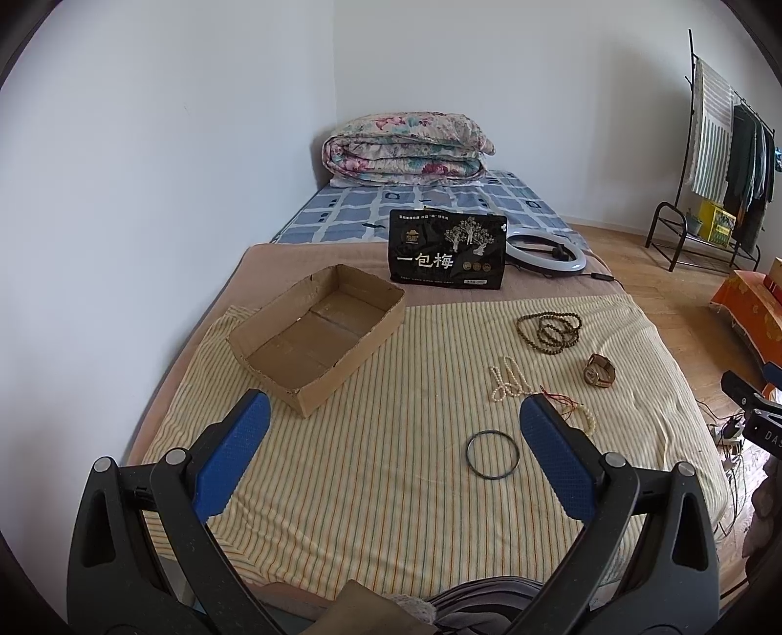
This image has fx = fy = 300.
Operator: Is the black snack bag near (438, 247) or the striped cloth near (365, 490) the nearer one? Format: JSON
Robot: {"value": "striped cloth"}
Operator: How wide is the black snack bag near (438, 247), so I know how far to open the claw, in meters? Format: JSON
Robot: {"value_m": 0.150}
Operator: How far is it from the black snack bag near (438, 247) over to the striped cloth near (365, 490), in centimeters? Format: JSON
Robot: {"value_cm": 45.5}
